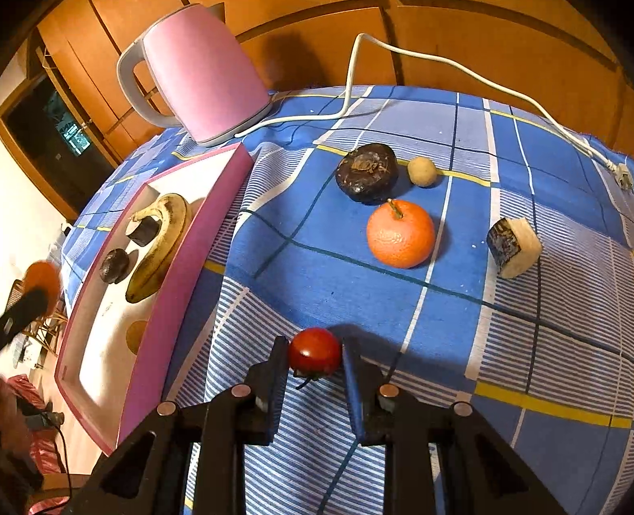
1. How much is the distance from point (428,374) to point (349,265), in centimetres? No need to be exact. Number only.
8
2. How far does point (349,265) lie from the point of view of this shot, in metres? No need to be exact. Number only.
0.15
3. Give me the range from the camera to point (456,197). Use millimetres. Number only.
160
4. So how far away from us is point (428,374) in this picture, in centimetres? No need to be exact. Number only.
10
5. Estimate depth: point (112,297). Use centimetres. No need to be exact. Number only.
20
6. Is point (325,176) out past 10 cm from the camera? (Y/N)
Y
